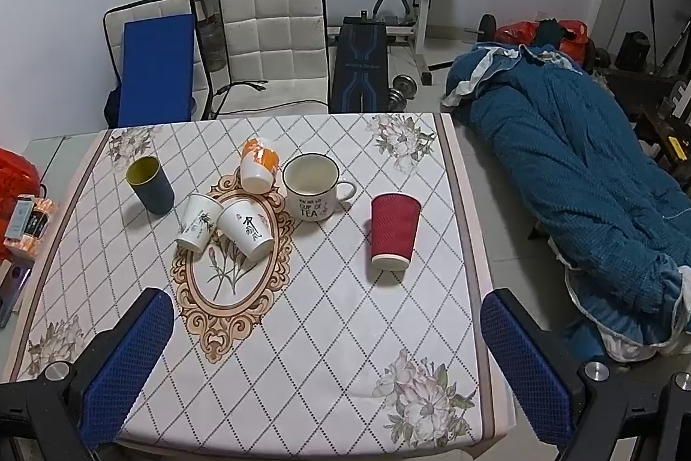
Query: Check whether the width of the red paper cup at (391,230) is under 10 centimeters.
Result: Yes
Query: What is the direct line distance between the dark green cup at (149,184) and the white mug at (315,186) (cm)? Number only.
Result: 29.6
Query: Give me the range from the camera to the red paper cup at (391,230). Use cm. Number only.
Result: 56.9
Query: How far do you reckon the orange-and-white cup at (258,162) is from the blue quilt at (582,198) (cm)? Number only.
Result: 106.2
Query: What size is the red paper cup at (391,230) along its longest edge (cm)? Number only.
Result: 12.9
